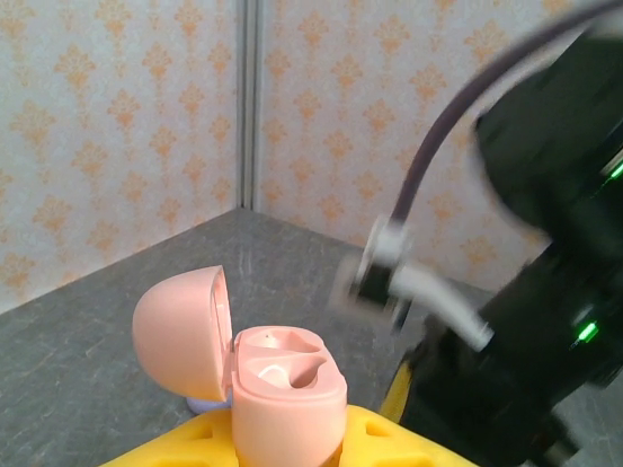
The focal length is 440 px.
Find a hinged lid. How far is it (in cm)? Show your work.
Pixel: (181, 316)
Endpoints: (177, 275), (188, 395)
Size in pixels = sqrt((188 - 177)^2 + (395 - 275)^2) = 121 px
Real size ≈ 2.1 cm
Depth = focal length * real size / size in pixels = 440 * 2.1 / 121 = 7.6 cm
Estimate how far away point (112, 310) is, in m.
0.598
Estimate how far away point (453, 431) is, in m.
0.205
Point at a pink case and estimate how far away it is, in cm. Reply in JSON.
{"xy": [279, 371], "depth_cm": 8.2}
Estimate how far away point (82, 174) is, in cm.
64.5
